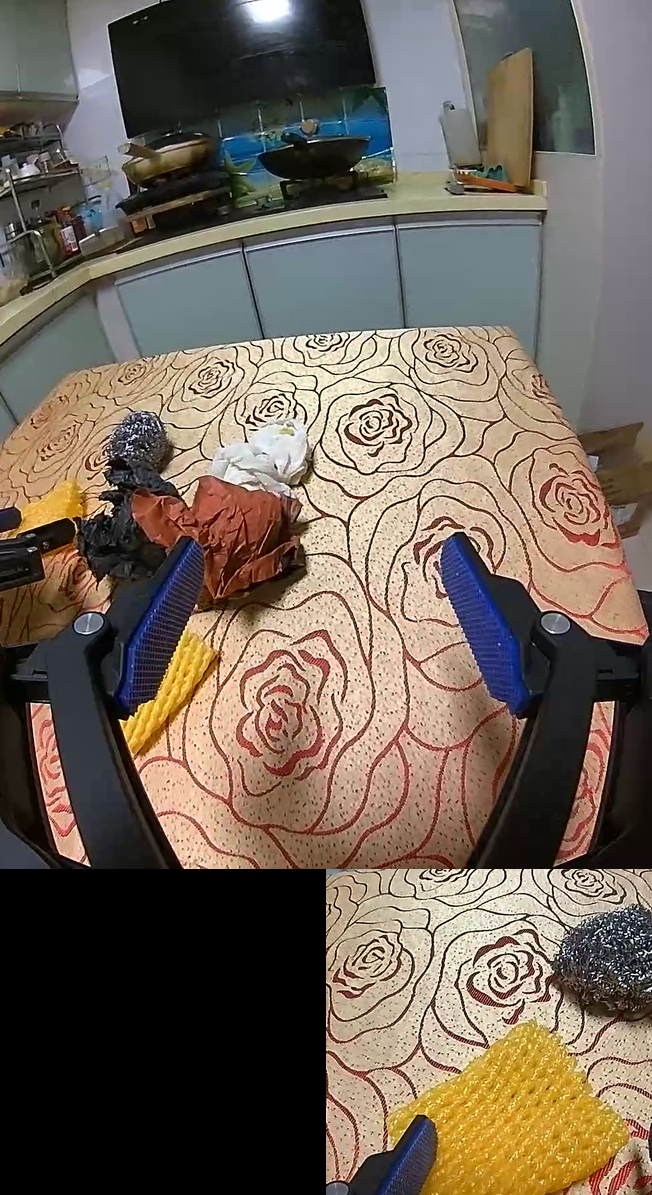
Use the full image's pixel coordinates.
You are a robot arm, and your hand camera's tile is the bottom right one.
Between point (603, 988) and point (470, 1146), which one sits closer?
point (470, 1146)

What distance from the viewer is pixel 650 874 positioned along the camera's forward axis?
0.294m

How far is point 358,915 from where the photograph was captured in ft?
0.917

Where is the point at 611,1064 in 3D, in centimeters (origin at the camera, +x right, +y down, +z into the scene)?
(5.6, 1.5, 15.8)

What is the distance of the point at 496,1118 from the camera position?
12.5cm

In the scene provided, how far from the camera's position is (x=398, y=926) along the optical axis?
0.837 ft

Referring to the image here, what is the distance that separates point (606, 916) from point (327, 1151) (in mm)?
175

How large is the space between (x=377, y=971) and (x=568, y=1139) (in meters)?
0.164

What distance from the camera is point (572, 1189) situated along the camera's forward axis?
0.123 meters

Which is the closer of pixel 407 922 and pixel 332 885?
pixel 407 922

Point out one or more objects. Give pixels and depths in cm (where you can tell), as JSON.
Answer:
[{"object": "yellow foam net", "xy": [512, 1127]}, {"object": "steel scourer", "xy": [619, 960], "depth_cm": 15.5}, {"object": "rose-patterned table", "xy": [368, 1006], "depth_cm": 20.0}]

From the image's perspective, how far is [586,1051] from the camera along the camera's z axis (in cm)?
16.5

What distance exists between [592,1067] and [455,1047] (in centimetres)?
6.6

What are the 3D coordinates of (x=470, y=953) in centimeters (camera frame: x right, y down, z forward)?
(-1.2, -5.0, 22.2)

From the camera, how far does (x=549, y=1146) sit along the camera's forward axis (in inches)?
4.57

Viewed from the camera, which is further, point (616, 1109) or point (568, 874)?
point (568, 874)

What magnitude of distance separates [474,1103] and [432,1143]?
0.90 inches

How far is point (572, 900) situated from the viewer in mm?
261
